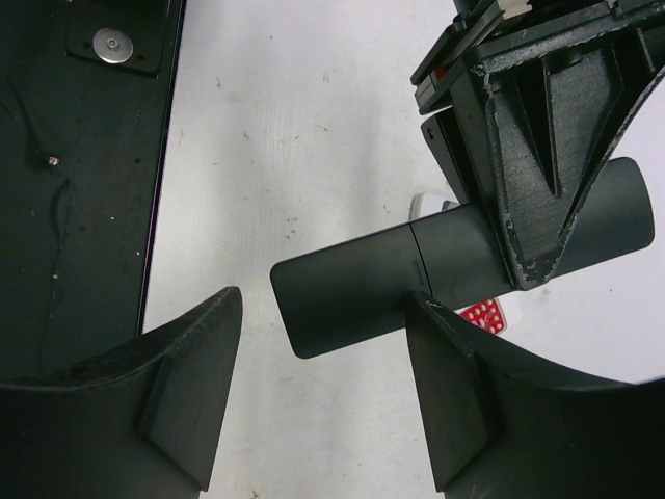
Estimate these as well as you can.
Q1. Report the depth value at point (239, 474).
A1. Approximately 35.3 cm.

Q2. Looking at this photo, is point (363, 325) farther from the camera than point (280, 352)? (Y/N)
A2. N.

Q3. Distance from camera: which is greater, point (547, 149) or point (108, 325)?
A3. Point (108, 325).

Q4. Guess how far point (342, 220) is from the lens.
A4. Approximately 40.4 cm.

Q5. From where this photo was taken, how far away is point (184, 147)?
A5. Approximately 35.6 cm.

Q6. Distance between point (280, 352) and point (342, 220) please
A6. Approximately 13.9 cm.

